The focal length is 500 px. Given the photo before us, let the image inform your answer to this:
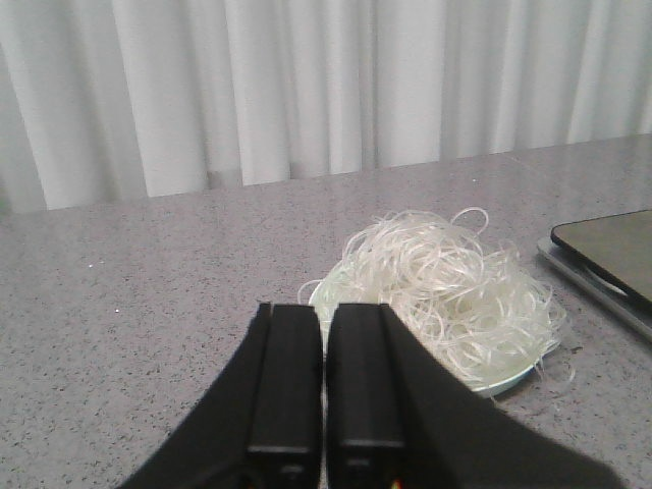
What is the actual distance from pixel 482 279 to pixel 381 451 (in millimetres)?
277

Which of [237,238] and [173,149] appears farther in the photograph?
[173,149]

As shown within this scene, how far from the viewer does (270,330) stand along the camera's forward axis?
0.103 m

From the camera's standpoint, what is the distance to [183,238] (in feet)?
1.888

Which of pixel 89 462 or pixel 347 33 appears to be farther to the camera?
pixel 347 33

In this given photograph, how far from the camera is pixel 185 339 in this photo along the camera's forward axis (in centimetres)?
40.8

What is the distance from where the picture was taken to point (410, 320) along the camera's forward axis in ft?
1.120

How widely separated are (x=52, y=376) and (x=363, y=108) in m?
0.526

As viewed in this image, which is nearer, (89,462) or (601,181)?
(89,462)

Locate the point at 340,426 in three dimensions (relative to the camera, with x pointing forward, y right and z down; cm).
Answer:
(7.9, 0.2, 3.2)

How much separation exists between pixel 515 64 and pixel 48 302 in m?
0.673

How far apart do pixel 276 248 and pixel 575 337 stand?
0.973ft

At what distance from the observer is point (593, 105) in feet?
2.614

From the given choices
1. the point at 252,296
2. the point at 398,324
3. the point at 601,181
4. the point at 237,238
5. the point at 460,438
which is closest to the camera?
the point at 460,438

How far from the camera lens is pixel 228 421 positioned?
0.073 meters

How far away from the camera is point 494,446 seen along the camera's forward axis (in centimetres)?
6.5

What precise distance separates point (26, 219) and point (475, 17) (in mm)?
670

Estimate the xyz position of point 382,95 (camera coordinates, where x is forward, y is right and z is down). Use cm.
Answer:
(74.5, 8.3, -18.9)

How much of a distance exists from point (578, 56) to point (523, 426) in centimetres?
82.7

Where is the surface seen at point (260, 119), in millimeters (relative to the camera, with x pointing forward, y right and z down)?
(694, -92, -142)

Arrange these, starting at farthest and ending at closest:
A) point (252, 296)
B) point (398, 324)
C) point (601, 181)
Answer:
point (601, 181) > point (252, 296) > point (398, 324)

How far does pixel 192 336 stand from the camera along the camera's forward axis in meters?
0.412

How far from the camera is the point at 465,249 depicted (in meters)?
0.354
